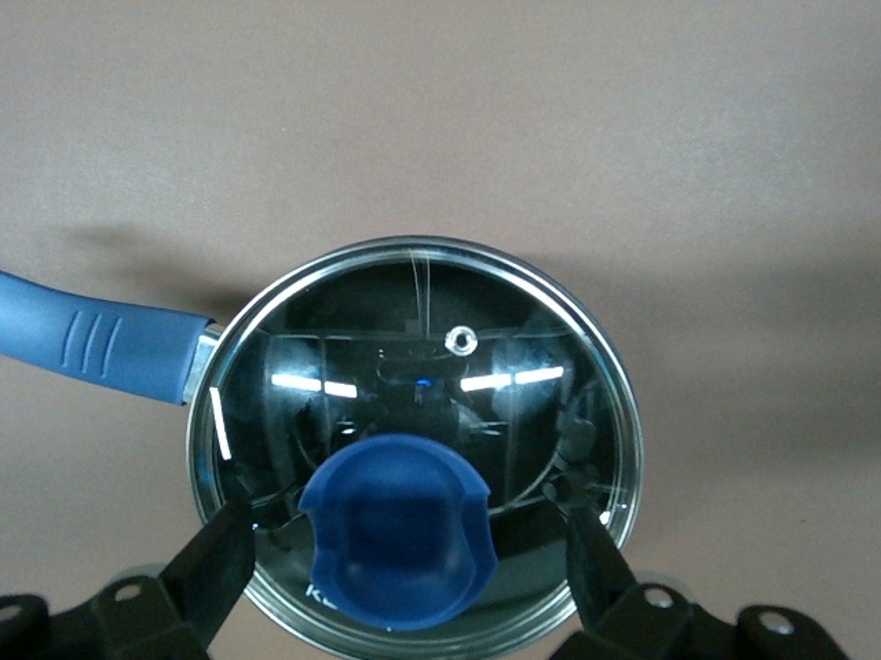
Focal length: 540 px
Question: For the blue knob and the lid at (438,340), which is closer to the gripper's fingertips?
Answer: the blue knob

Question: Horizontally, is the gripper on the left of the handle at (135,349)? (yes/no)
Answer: no

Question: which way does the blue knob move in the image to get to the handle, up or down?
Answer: up

